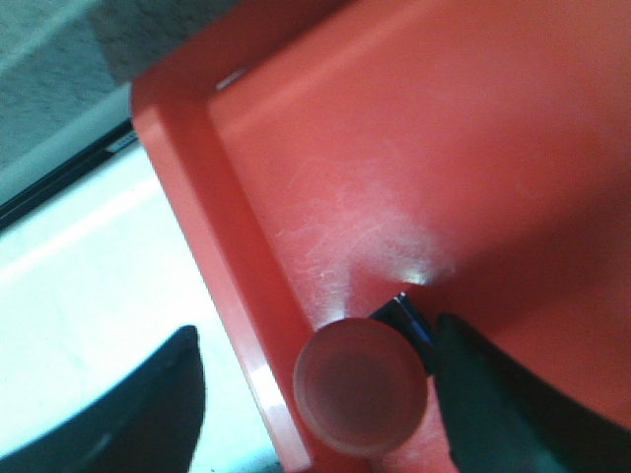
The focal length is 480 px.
Query: On the wrist camera, does the arm need to shift up or down to be pointed dead at the red tray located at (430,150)?
Result: up
Query: What forward distance along the gripper's axis separates the fingertips from the red tray in cm?
Result: 8.9
Query: How much do the fingers need to go left or right to get in line with the red tray in cm? Use signs: + is right.
Result: +4.4
